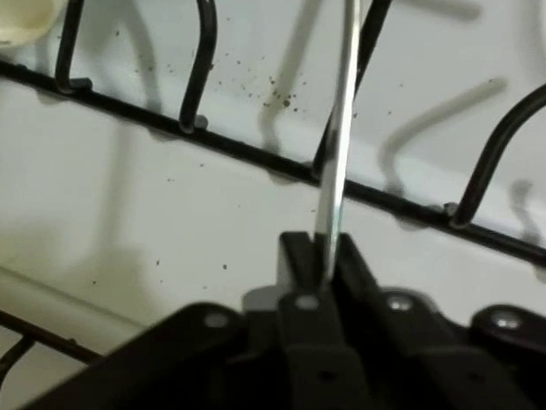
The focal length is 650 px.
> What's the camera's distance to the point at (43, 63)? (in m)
Its depth is about 0.298 meters.
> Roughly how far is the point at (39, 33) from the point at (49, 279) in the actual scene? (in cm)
About 17.1 centimeters.
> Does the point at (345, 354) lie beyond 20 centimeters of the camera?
No.
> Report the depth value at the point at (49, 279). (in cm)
It's about 31.4 centimeters away.
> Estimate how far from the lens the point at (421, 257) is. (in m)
Looks like 0.298 meters.
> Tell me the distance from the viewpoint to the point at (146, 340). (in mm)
I'd say 112 millimeters.
